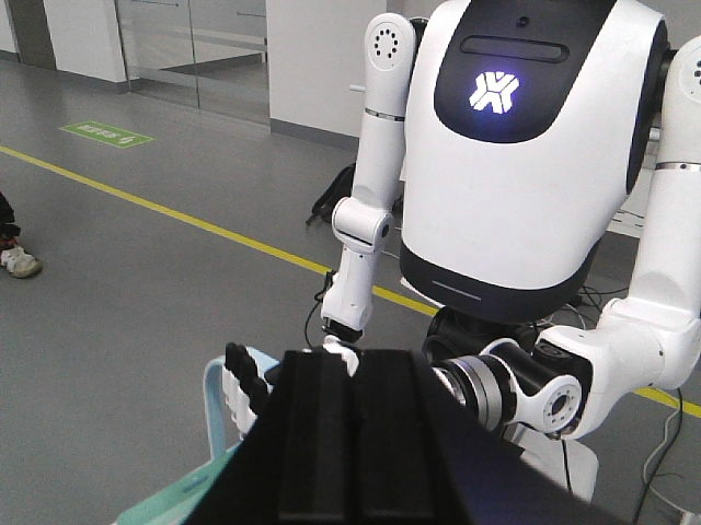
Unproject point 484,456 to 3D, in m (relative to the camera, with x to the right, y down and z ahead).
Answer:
(0.021, 0.034, 0.086)

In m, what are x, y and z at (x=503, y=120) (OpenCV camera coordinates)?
(0.181, -0.146, 0.643)

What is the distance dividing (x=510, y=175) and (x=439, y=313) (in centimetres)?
31.6

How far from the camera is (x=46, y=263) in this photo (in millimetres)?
2389

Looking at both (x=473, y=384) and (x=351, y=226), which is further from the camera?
(x=351, y=226)

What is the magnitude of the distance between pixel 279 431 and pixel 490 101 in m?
0.620

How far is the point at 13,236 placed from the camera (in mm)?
2388

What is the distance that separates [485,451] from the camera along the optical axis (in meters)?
0.088

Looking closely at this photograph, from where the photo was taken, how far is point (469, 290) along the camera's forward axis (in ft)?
2.427

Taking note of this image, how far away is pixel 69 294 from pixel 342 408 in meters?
2.366

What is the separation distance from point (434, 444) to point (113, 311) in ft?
7.221

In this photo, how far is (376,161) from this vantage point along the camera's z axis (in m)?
0.884

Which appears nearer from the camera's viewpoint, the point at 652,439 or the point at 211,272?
the point at 652,439

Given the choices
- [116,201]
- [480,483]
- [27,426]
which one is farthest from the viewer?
[116,201]

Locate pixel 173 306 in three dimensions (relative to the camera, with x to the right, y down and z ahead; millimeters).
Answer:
(-689, 246, 2117)

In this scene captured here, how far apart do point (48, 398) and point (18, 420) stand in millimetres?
100

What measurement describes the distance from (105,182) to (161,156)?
20.75 inches

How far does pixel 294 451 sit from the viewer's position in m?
0.089

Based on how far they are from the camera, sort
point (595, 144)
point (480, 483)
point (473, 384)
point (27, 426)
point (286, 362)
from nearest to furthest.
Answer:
1. point (480, 483)
2. point (286, 362)
3. point (473, 384)
4. point (595, 144)
5. point (27, 426)

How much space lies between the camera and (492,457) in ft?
0.284

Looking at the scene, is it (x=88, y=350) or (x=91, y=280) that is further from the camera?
(x=91, y=280)

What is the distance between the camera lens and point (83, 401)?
65.27 inches

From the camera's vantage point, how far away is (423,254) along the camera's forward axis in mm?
769
